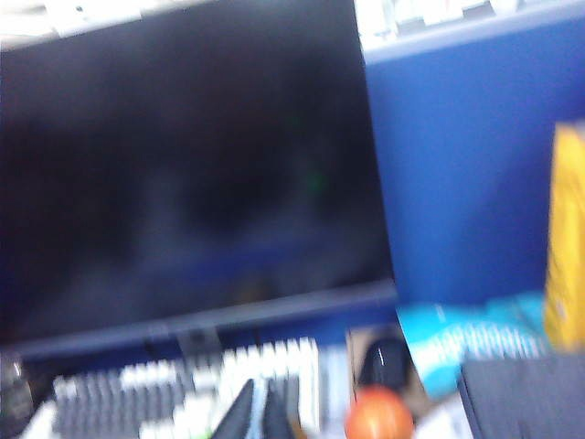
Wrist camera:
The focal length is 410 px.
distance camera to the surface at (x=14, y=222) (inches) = 19.0
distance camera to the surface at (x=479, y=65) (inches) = 19.8
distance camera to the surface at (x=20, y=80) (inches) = 16.5
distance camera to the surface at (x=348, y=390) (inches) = 24.2
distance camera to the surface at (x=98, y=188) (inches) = 18.4
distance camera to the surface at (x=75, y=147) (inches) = 17.6
